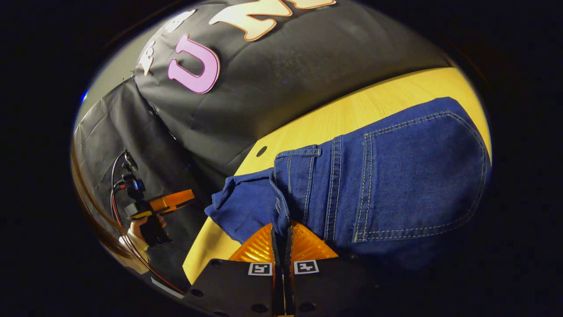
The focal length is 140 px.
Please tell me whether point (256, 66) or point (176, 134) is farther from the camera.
Point (176, 134).

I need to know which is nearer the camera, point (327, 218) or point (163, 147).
Point (327, 218).

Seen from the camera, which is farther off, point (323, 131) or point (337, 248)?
Point (323, 131).

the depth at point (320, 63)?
29.8 cm.

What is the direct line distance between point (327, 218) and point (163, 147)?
85.7 cm.

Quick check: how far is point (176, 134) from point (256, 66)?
58.0 cm.

